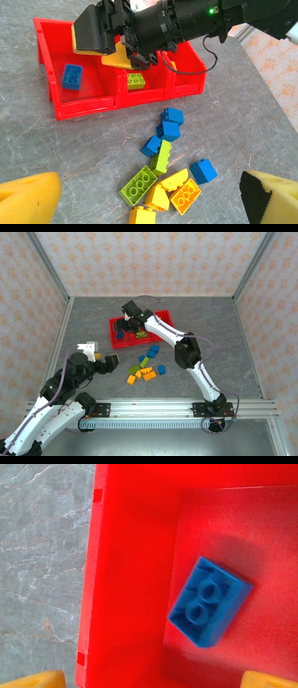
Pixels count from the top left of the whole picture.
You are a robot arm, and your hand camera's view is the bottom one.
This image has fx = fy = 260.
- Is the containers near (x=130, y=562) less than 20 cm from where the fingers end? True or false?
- True.
